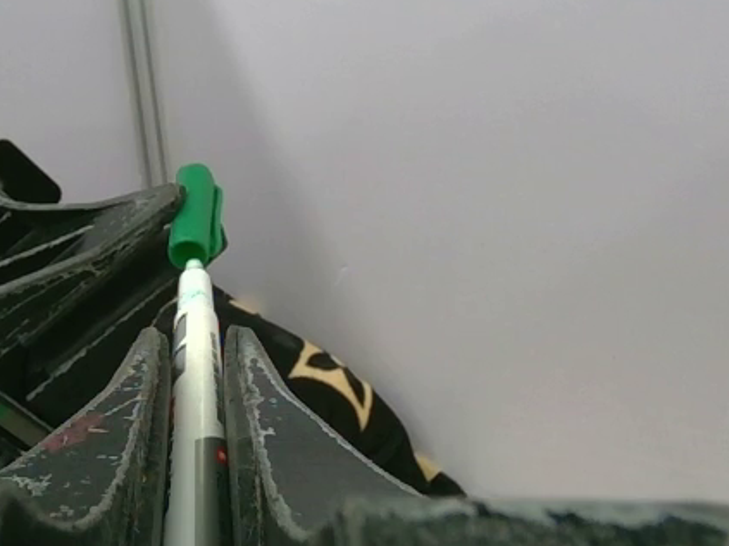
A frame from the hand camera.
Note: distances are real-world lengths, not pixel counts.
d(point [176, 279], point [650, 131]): 58.8 cm
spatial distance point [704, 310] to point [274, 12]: 53.4 cm
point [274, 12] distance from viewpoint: 84.7 cm
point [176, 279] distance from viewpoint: 21.7 cm
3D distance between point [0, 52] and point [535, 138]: 56.6 cm
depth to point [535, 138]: 75.3 cm
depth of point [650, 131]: 70.5 cm
